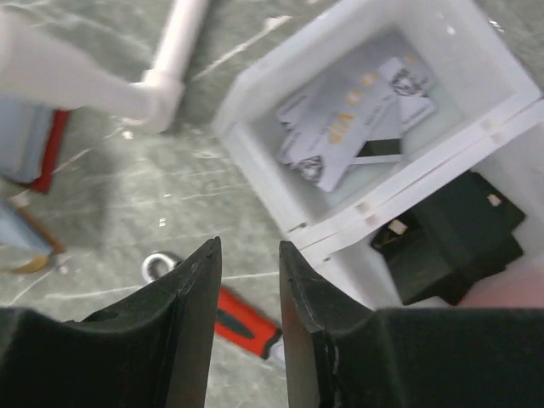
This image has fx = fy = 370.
[request] How far away from the fingertips is the white bin at pixel (x=484, y=91)?
A: 40.9 cm B: 29.0 cm C: 57.6 cm D: 20.6 cm
[reply] D
